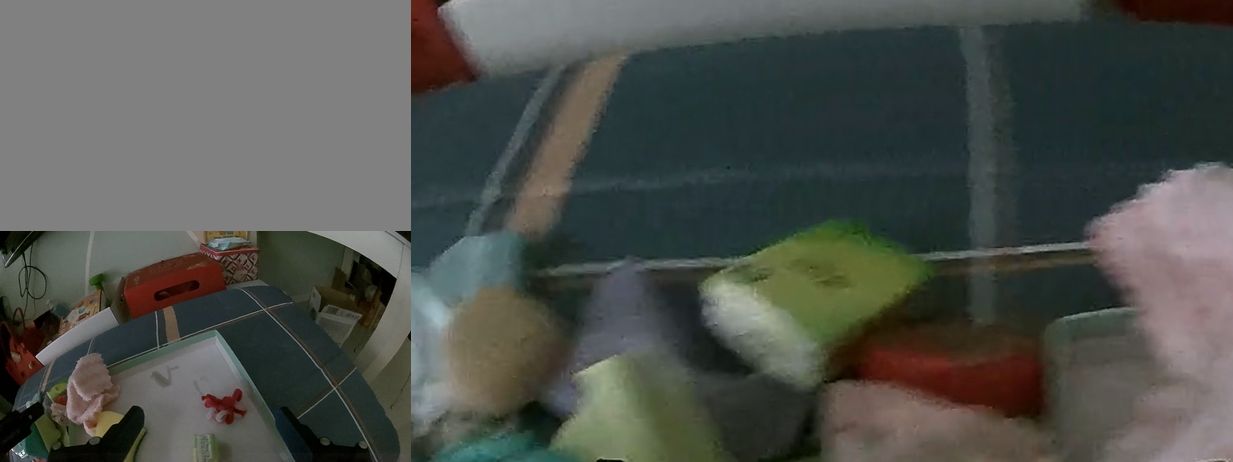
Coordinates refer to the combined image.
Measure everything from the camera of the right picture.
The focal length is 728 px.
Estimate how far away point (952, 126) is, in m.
0.313
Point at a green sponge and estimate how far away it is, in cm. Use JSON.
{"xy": [817, 296], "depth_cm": 22.3}
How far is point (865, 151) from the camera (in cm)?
30.7
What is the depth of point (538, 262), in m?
0.285
